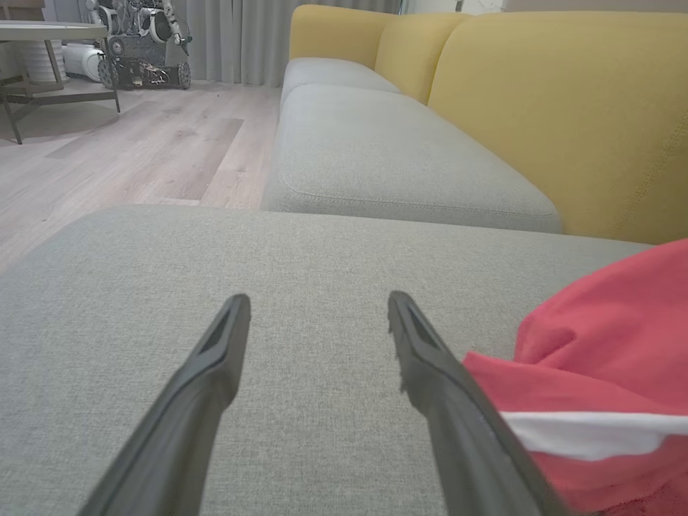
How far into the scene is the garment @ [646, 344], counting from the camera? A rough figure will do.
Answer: Roughly 7 in.
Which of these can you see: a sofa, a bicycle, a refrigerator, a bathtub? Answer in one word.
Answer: Sofa
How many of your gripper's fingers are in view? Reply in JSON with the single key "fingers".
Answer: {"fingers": 2}
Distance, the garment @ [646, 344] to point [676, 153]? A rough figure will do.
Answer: Roughly 22 in.
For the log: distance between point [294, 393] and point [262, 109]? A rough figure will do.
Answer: Roughly 105 in.
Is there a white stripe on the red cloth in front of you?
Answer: Yes, there is.
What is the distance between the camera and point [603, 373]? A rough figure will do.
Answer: Roughly 7 in.
